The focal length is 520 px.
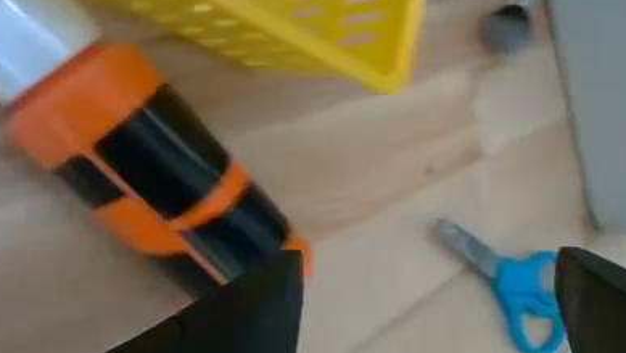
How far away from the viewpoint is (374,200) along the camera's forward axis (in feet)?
0.67

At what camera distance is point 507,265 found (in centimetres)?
24.6

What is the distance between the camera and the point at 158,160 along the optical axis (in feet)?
0.41

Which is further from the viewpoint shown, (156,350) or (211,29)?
(211,29)

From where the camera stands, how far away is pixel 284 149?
18.1 cm

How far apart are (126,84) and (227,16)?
0.088ft

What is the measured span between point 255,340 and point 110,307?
8.3 centimetres

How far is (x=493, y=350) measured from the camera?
247 mm

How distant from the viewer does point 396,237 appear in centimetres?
21.1

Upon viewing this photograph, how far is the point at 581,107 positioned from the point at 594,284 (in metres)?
0.24

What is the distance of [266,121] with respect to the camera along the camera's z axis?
17.8 centimetres

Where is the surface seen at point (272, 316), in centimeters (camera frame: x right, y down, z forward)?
(-0.6, 2.3, 8.5)

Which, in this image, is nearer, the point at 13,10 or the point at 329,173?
the point at 13,10

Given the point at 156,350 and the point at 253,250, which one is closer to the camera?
the point at 156,350

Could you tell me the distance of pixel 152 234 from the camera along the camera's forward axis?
13.0 centimetres

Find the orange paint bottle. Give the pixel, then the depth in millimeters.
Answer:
(115,163), 121 millimeters

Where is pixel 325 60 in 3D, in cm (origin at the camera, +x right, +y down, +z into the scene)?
(0.3, -2.7, 12.1)

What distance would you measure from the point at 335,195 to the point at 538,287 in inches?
5.50
